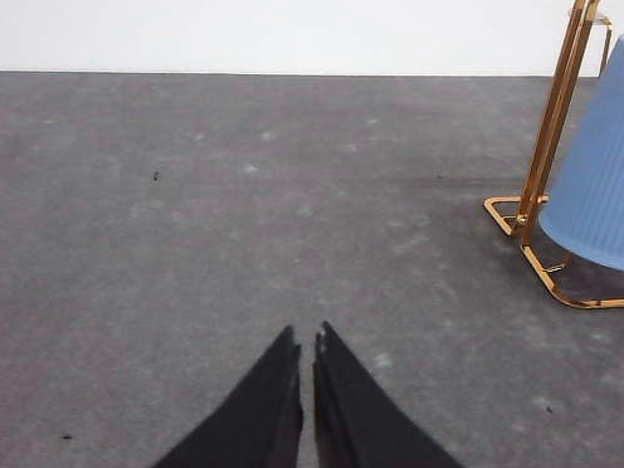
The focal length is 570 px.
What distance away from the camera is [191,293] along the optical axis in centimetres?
33.9

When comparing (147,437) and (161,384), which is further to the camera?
(161,384)

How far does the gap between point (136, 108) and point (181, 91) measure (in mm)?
72

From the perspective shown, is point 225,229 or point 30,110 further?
point 30,110

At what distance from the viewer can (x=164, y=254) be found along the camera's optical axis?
37.1 centimetres

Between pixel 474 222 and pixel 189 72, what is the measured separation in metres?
0.436

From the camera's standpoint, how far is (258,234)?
397 millimetres

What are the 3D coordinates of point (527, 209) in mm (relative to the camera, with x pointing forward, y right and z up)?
(387, 145, 17)

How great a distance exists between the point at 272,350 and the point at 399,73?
0.659m

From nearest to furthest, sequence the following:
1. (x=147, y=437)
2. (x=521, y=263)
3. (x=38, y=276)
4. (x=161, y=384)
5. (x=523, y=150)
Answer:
(x=147, y=437) < (x=161, y=384) < (x=38, y=276) < (x=521, y=263) < (x=523, y=150)

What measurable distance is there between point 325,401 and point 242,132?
472 mm

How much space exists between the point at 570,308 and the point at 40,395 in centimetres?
28.9

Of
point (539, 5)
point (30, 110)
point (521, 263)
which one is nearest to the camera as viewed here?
point (521, 263)

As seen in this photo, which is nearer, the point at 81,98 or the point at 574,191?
the point at 574,191

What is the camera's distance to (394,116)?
23.72 inches

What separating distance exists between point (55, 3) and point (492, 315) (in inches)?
23.48

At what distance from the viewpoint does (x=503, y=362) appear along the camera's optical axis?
0.994 ft

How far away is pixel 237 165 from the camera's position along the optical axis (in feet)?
1.596

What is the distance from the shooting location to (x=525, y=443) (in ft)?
0.857

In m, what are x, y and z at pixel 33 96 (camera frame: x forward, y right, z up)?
(0.611, -0.300, 0.149)

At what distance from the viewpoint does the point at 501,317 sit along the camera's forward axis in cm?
33.3

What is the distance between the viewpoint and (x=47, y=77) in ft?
2.196

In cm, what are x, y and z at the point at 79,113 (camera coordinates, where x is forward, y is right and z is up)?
(57.5, -23.5, 12.2)
